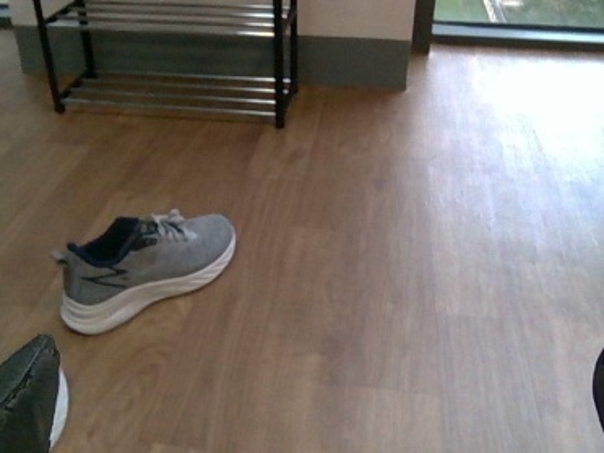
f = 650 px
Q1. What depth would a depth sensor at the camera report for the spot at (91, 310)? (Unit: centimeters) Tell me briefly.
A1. 81 cm.

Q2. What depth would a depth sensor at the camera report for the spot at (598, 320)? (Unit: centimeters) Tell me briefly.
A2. 84 cm.

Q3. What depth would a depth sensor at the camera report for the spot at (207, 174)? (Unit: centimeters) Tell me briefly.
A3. 116 cm.

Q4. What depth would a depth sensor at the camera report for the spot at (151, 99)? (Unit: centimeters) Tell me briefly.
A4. 145 cm.

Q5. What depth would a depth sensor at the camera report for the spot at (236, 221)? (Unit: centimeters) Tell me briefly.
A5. 103 cm.

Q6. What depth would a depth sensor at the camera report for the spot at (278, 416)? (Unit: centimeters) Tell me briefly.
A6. 72 cm.

